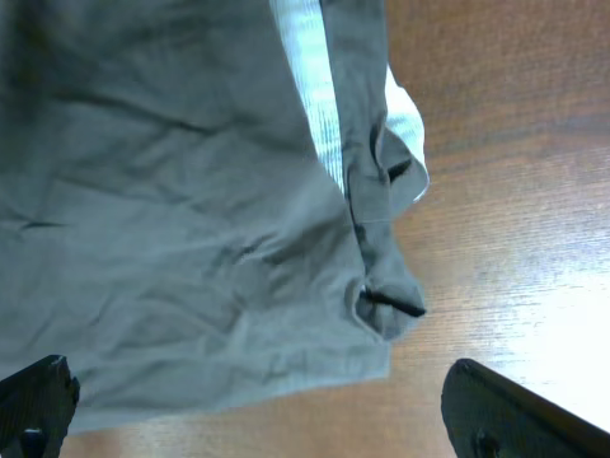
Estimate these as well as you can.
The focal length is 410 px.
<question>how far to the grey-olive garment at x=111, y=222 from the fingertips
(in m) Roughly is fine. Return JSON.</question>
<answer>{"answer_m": 0.14}</answer>
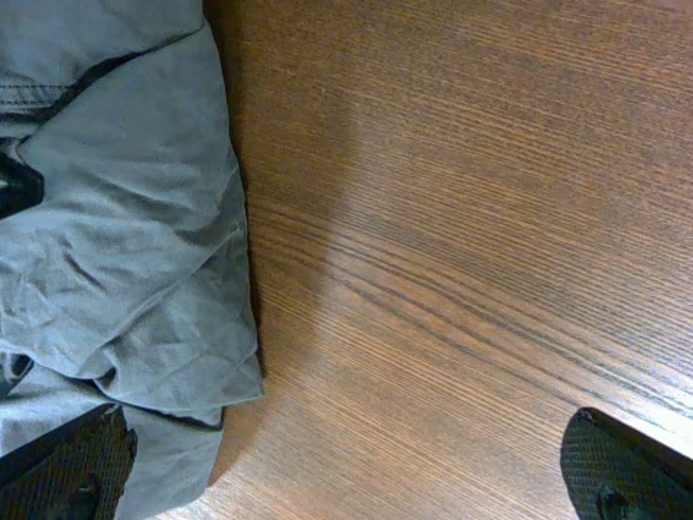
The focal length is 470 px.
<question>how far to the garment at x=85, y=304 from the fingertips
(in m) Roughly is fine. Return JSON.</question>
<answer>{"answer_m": 0.20}</answer>
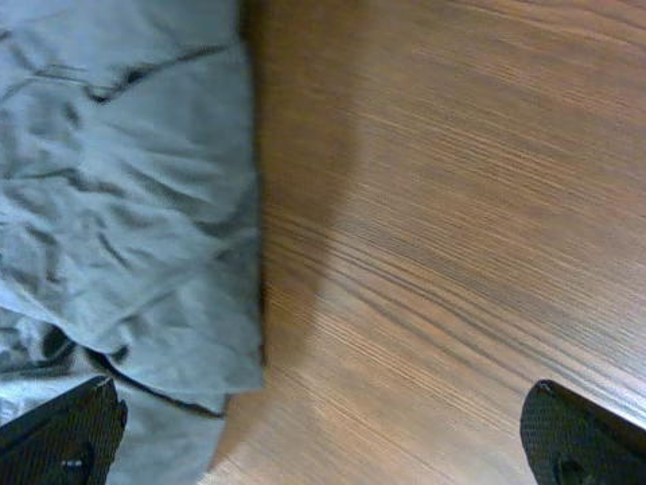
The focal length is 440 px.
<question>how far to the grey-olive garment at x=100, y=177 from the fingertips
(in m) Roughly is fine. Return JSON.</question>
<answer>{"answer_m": 0.21}</answer>
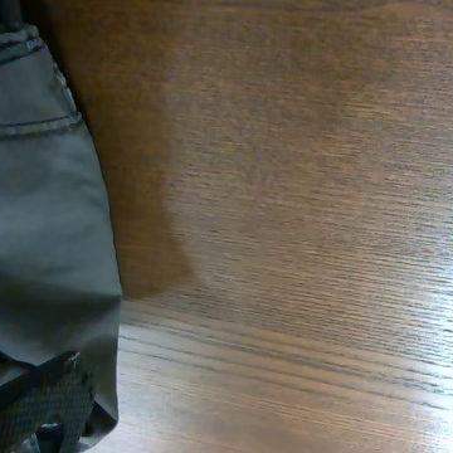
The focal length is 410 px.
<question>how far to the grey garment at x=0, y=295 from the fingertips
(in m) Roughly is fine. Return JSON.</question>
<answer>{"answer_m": 0.14}</answer>
